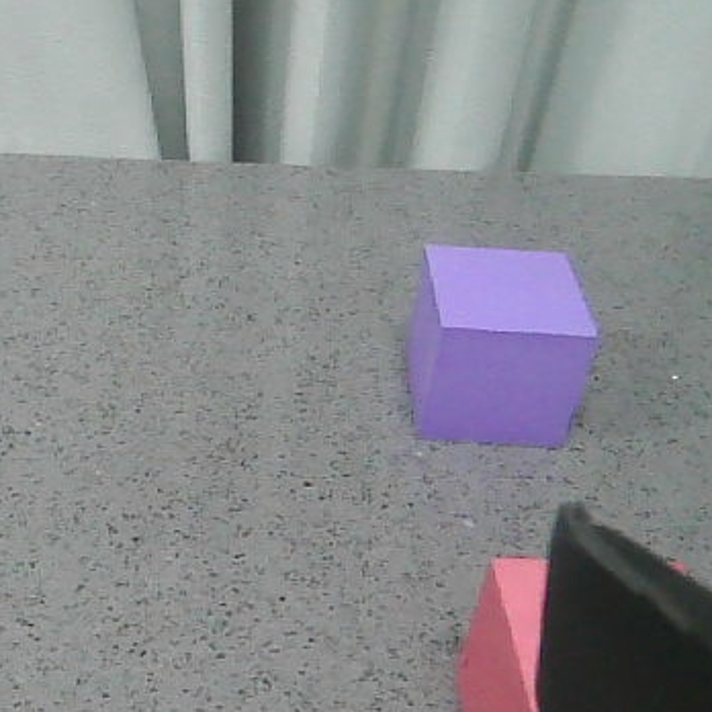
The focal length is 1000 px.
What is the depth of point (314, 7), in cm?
57.6
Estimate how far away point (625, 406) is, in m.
0.45
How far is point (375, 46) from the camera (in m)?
0.61
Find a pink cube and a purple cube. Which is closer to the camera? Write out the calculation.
Pink cube: pixel (512, 702), depth ≈ 27.3 cm
Purple cube: pixel (502, 344), depth ≈ 39.0 cm
Comparison: 27.3 < 39.0
Closer: pink cube
